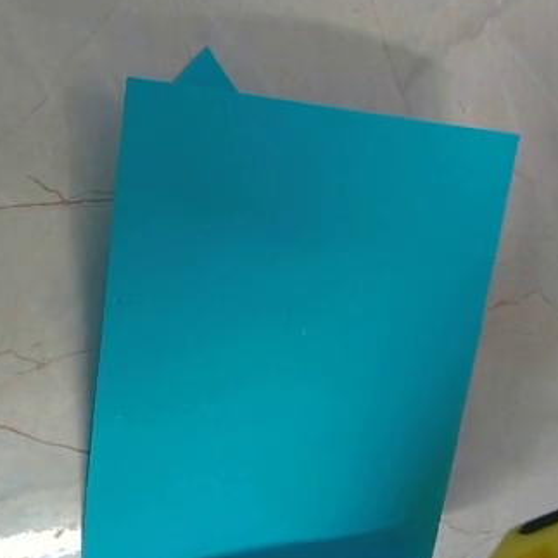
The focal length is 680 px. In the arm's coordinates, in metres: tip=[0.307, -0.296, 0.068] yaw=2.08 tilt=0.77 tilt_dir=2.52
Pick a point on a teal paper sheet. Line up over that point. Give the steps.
Teal paper sheet: at (303, 258)
Where the gripper would land: (96, 428)
Error right in the picture ≈ 0.040 m
Error up in the picture ≈ 0.030 m
Picture right, in the arm's axes = (cos(yaw), sin(yaw)) = (cos(2.08), sin(2.08)) = (-0.487, 0.873)
Picture up, in the arm's axes = (-sin(yaw), cos(yaw)) = (-0.873, -0.487)
Move = error right × picture right + error up × picture up = 0.040 × (-0.487, 0.873) + 0.030 × (-0.873, -0.487) = (-0.046, 0.020) m
Target = tip + move = (0.307, -0.296) + (-0.046, 0.020) = (0.261, -0.276) m
Distance to move = √((-0.046)² + 0.020²) = 0.050 m
Lined up before moving (within 0.02 m)? 0.050 ≥ 0.02, so no
